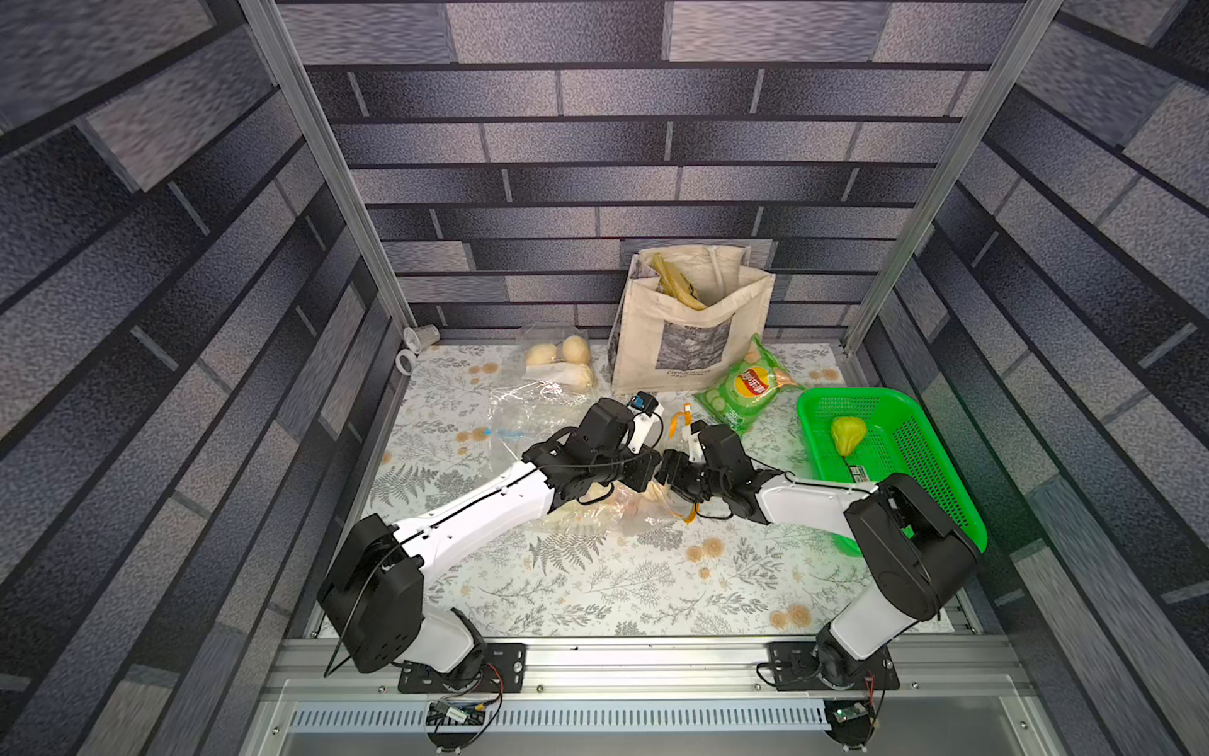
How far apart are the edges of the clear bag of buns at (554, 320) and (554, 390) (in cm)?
23.2
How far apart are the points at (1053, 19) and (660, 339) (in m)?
0.793
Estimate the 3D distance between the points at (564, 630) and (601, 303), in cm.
74.9
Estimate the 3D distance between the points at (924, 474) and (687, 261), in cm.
67.8
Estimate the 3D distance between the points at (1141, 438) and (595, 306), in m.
0.977
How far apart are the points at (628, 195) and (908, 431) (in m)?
0.788
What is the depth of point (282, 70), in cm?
74.8
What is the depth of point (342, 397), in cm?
94.4
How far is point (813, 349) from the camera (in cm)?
121.7
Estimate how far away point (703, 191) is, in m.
0.966
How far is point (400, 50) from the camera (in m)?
0.759
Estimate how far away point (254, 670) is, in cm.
71.2
